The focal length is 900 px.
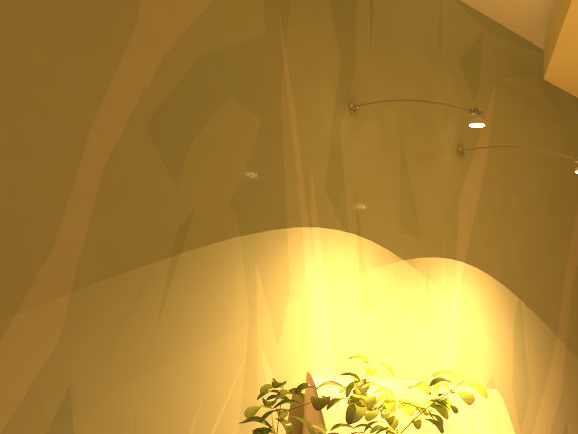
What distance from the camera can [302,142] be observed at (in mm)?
2879

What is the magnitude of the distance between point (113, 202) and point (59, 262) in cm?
23

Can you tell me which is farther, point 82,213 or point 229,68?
point 229,68

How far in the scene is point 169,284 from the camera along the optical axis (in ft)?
8.05

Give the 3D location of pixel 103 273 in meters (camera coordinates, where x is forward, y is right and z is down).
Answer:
(2.31, -0.48, 0.15)

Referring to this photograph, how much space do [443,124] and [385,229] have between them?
1.80 feet

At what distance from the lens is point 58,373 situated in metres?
2.19

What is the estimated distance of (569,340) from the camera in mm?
3899

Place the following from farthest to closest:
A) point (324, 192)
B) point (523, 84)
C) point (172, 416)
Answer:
point (523, 84), point (324, 192), point (172, 416)

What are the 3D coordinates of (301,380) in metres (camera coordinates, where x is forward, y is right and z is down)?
(2.76, 0.04, 0.51)

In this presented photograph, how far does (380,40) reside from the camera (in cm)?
321

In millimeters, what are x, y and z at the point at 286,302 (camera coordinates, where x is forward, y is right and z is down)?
(2751, -8, 265)

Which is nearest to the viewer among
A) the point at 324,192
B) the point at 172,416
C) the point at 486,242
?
the point at 172,416

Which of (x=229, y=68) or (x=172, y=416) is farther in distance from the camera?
(x=229, y=68)

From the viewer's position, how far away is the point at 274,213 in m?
2.76

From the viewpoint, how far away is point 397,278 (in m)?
3.13

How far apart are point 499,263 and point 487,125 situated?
21.8 inches

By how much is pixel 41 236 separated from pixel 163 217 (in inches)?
14.7

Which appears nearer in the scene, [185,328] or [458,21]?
[185,328]

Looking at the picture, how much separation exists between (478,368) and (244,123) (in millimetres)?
1402

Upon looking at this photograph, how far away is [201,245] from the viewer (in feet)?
8.36

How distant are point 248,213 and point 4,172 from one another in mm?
777

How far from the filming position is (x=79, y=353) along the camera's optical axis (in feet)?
7.34
